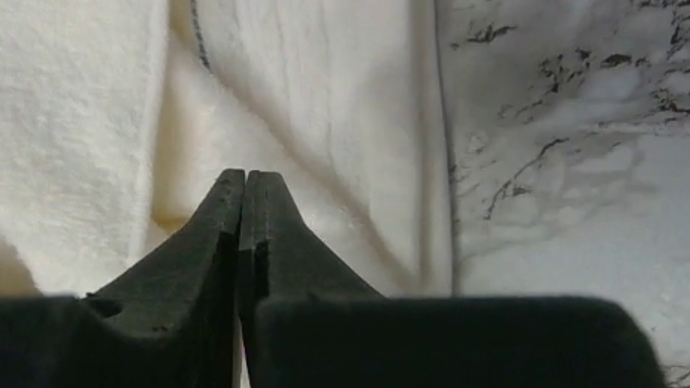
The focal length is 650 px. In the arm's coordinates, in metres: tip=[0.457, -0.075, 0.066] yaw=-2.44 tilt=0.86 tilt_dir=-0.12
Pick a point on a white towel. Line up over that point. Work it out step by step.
White towel: pixel (142, 64)
Going straight down, the gripper lands at: (347, 135)
Error right in the image ≈ -0.055 m
Error up in the image ≈ 0.017 m
Image right, in the arm's axes = (cos(yaw), sin(yaw)) = (cos(-2.44), sin(-2.44)) = (-0.764, -0.645)
Image up, in the arm's axes = (-sin(yaw), cos(yaw)) = (0.645, -0.764)
Move = error right · image right + error up · image up = -0.055 · (-0.764, -0.645) + 0.017 · (0.645, -0.764) = (0.053, 0.022) m
New position = tip + move = (0.457, -0.075) + (0.053, 0.022) = (0.510, -0.053) m
Distance to move = √(0.053² + 0.022²) = 0.057 m
Lined up already (within 0.02 m)? 0.057 ≥ 0.02, so no
